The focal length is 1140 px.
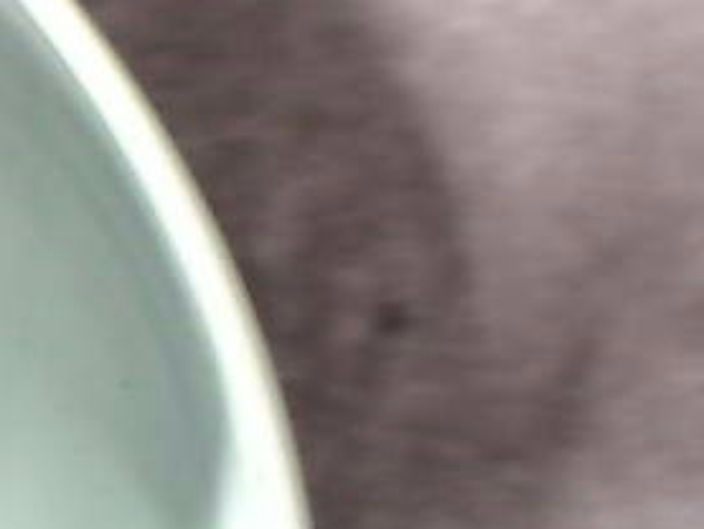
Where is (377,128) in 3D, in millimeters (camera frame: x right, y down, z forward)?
(3, -14, 124)

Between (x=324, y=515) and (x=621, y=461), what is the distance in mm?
34

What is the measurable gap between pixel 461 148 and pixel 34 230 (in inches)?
1.94

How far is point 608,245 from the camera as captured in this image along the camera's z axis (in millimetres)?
119

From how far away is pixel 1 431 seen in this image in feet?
0.45

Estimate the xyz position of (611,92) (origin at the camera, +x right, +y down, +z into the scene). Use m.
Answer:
(0.025, -0.017, 0.117)

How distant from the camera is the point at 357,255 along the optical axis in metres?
0.13

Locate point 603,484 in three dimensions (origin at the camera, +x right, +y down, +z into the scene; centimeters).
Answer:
(2.7, 2.3, 12.1)

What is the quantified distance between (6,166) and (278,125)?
3.2 centimetres

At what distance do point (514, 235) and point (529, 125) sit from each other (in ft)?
0.04

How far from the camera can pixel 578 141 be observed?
0.389ft

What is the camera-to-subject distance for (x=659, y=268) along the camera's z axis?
117 millimetres

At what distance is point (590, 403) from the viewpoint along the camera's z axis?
0.395 feet

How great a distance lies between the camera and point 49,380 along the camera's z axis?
13.3 cm

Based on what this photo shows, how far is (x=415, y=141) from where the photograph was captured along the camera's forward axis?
12.3cm

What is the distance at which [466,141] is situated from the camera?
0.400 ft

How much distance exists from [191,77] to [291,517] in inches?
2.11

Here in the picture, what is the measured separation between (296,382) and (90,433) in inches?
1.00
